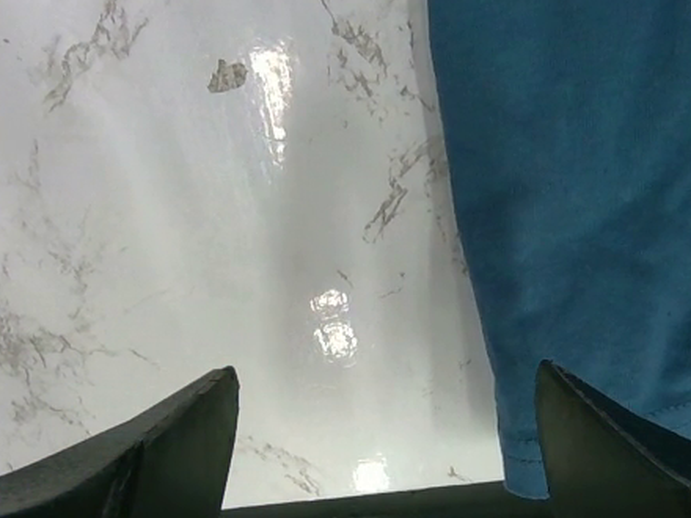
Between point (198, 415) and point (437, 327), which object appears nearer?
point (198, 415)

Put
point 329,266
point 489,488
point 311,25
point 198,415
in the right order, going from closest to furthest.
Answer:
1. point 198,415
2. point 311,25
3. point 329,266
4. point 489,488

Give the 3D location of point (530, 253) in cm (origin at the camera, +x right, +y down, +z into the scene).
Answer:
(5.1, -0.2, 16.9)

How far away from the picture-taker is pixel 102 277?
190 millimetres

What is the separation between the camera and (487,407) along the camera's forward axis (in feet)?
0.628

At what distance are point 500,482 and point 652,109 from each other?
12.7cm

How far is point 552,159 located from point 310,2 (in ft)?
0.240

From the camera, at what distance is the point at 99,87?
0.562 feet

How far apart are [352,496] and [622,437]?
13.3 centimetres

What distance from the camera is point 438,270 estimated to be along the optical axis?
17.8 centimetres

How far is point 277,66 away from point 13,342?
12.2 centimetres

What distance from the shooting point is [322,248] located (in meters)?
0.180

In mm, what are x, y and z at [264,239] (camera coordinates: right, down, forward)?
(-23, -5, 181)

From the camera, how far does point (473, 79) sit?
0.157m

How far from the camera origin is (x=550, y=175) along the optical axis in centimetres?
16.2

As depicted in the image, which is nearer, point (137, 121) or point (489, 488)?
point (137, 121)

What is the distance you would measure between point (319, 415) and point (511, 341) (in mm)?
67

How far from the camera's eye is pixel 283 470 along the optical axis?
20.8 centimetres

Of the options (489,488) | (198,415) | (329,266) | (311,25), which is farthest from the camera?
(489,488)

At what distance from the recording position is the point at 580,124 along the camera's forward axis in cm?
15.7

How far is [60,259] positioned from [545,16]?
15.1 cm

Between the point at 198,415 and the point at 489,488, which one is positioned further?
the point at 489,488

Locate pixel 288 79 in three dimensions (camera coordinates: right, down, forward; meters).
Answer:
(-0.015, -0.047, 0.166)
